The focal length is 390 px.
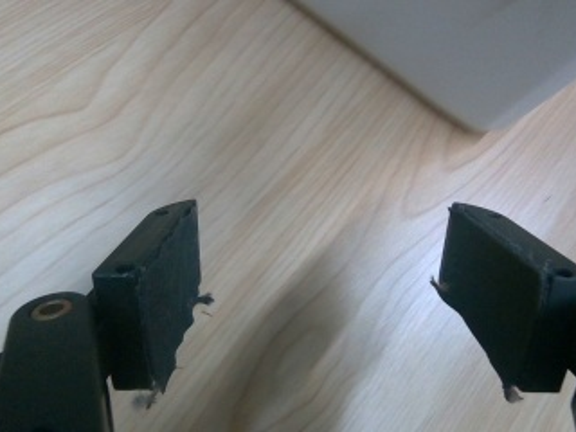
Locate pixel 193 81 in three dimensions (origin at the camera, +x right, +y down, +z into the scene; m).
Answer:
(-0.037, -0.053, 0.154)

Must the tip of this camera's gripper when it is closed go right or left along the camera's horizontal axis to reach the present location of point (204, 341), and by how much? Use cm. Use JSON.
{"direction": "left", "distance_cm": 3.6}

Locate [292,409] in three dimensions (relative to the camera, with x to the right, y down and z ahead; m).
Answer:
(0.001, 0.061, 0.123)

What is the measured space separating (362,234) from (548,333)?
78 millimetres

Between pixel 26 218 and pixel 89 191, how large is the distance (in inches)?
0.85

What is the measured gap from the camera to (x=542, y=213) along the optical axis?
15.7 centimetres

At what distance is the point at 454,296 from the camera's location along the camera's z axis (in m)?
0.096

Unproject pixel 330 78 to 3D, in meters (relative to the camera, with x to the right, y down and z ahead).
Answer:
(0.018, -0.057, 0.163)

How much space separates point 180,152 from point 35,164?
0.050 m

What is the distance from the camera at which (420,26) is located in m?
0.137

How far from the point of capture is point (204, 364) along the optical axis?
0.124 metres

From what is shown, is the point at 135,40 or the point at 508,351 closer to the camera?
the point at 508,351

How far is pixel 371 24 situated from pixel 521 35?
0.052 meters

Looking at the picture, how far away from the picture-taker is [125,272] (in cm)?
6.9

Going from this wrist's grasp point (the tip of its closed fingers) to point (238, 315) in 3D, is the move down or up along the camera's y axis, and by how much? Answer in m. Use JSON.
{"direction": "down", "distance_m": 0.026}

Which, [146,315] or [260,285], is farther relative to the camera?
[260,285]

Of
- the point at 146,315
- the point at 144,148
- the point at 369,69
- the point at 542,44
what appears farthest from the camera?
the point at 369,69

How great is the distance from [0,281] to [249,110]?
0.103 meters

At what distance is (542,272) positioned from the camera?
6.9 cm

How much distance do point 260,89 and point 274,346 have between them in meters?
0.098

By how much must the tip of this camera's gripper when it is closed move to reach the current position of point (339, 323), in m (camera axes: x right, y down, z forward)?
(0.008, 0.029, 0.020)

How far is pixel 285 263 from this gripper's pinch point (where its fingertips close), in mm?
27

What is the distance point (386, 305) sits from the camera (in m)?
0.137

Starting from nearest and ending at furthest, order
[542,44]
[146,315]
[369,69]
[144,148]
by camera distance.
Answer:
[146,315] → [542,44] → [144,148] → [369,69]

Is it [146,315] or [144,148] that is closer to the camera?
[146,315]

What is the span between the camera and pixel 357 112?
0.524 ft

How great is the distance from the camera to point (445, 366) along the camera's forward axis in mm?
133
